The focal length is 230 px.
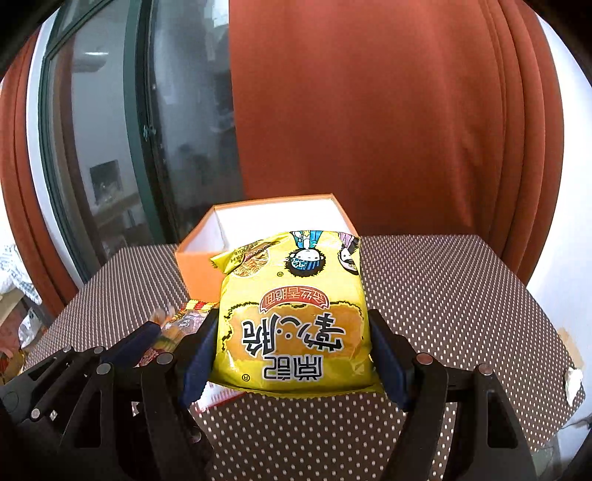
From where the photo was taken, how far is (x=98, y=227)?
91.3 cm

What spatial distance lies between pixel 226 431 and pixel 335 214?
42.2 centimetres

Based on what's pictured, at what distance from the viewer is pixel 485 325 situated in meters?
0.266

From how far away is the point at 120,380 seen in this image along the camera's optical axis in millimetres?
59

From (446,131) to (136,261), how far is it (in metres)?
0.861

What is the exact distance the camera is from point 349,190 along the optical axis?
495 mm

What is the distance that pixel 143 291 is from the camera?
1.369 ft

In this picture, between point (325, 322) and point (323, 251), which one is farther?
point (323, 251)

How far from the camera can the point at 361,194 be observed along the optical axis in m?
0.498

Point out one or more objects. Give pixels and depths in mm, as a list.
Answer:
- round table [444, 281]: 377 mm
- puffy yellow noodle-snack bag [296, 322]: 94 mm

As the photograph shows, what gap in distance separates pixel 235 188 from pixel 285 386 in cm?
71.0

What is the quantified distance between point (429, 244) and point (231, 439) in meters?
0.560

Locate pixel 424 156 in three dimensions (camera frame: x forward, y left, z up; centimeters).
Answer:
(42.6, -29.4, 21.8)

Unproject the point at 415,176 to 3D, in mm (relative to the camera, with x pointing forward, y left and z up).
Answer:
(457, -279, 175)

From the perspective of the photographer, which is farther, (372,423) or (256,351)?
(372,423)

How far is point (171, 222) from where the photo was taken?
0.773 meters

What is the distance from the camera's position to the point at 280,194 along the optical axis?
51.2 centimetres

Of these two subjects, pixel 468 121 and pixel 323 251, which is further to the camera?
pixel 468 121
